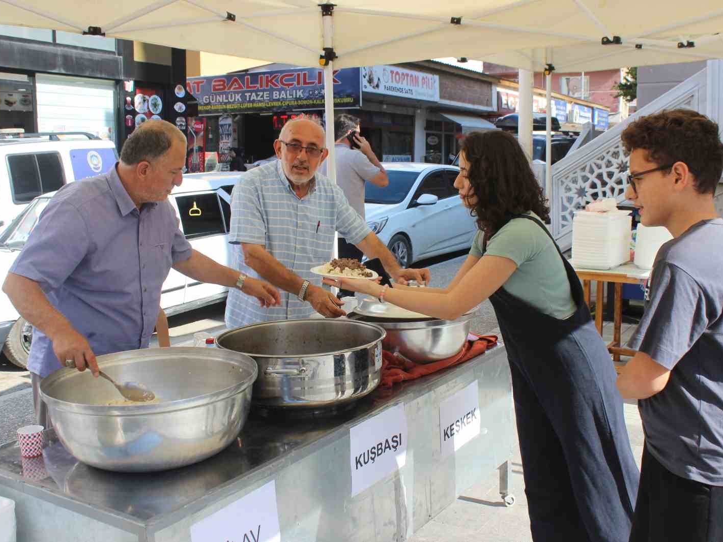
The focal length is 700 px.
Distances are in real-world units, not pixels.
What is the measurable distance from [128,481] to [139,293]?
0.91 meters

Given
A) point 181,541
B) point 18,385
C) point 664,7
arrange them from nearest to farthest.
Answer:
point 181,541 < point 664,7 < point 18,385

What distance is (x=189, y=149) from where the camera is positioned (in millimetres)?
16609

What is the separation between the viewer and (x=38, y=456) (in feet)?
6.06

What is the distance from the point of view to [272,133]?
62.7 feet

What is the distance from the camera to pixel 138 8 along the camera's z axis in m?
4.06

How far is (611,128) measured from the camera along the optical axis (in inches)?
338

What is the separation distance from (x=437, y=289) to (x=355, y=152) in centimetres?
406

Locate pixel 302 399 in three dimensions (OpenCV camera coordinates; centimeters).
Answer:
(-16, 36, 196)

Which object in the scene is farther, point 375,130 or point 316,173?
point 375,130

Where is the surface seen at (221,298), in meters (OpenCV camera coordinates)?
(-1.51, 0.30, 7.51)

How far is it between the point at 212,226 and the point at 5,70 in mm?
7157

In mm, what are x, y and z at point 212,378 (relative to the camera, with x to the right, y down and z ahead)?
(-434, 312, 2030)

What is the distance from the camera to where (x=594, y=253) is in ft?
16.8

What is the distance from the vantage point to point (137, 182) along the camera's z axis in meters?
2.35

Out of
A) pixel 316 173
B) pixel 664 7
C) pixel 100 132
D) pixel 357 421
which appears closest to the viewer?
pixel 357 421

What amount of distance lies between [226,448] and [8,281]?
0.85 meters

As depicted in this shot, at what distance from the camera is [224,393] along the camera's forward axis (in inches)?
65.0

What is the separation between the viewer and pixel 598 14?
4.50 metres

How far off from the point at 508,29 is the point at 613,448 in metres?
3.03

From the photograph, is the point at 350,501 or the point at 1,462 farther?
the point at 350,501

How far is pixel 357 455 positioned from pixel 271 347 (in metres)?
0.51
